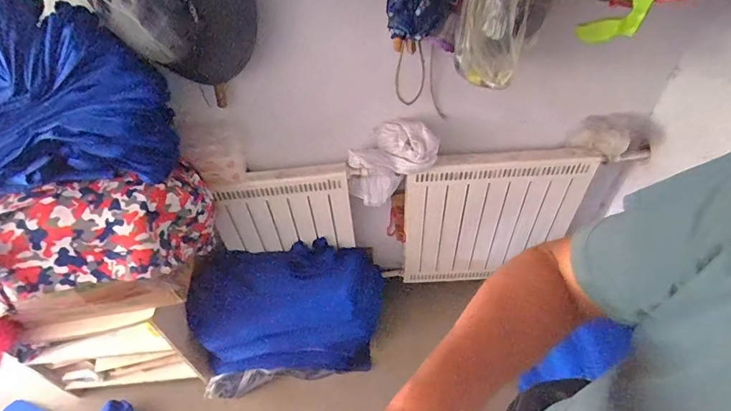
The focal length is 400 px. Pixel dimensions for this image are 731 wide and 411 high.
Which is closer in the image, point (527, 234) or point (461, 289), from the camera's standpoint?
point (527, 234)

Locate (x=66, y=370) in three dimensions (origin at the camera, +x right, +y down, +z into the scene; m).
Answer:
(-0.987, 0.545, 1.332)

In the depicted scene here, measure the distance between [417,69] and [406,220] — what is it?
533 mm

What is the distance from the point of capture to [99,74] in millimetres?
790

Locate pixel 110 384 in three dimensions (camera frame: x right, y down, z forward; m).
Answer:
(-0.863, 0.604, 1.362)

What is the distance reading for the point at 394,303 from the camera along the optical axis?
157.0cm

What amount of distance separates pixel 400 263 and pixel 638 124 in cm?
89.0

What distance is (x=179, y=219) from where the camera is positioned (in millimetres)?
978

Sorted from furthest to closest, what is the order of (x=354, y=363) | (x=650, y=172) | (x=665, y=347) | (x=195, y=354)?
(x=354, y=363), (x=195, y=354), (x=650, y=172), (x=665, y=347)

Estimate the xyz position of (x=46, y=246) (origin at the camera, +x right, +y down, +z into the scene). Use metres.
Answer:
(-0.664, 0.086, 0.839)

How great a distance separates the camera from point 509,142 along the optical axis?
1.242 m

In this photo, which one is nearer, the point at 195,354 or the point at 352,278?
the point at 195,354

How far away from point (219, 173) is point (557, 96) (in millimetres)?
969

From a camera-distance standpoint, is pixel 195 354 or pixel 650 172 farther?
pixel 195 354

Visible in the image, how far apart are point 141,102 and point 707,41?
117.9 cm

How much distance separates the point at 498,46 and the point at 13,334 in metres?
1.314

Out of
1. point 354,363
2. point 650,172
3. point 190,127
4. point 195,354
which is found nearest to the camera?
point 190,127

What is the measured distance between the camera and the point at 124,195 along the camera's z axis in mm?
884

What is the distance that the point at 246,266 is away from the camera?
1.384m

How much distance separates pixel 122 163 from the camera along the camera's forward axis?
86.9cm

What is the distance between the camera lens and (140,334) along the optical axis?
1.289 meters

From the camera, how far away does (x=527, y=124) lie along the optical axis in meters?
1.177

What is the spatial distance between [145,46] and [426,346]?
4.423ft
